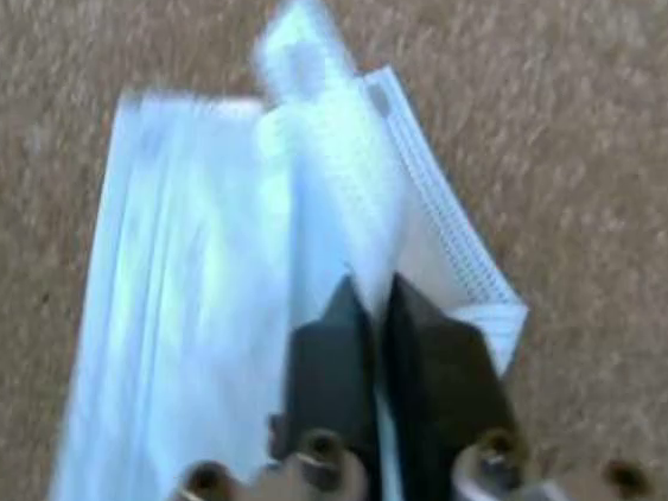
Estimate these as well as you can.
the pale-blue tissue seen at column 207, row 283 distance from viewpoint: 17 cm.
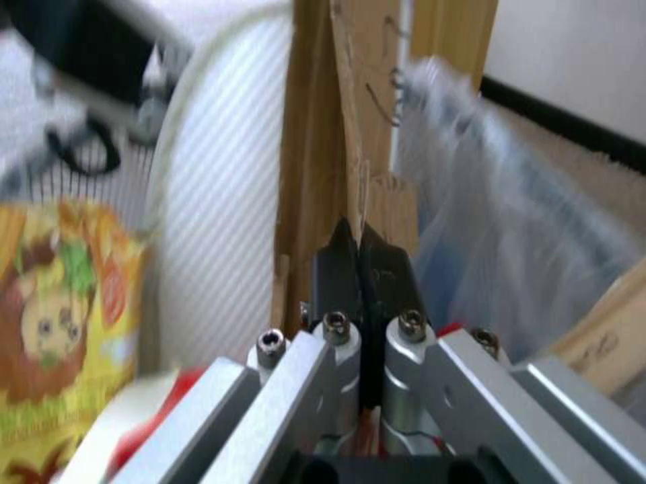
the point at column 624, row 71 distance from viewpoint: 70 cm.
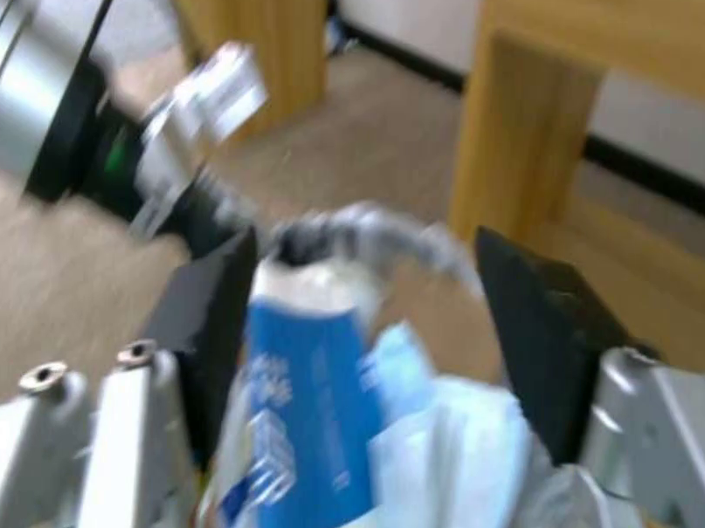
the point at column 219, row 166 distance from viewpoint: 97 cm.
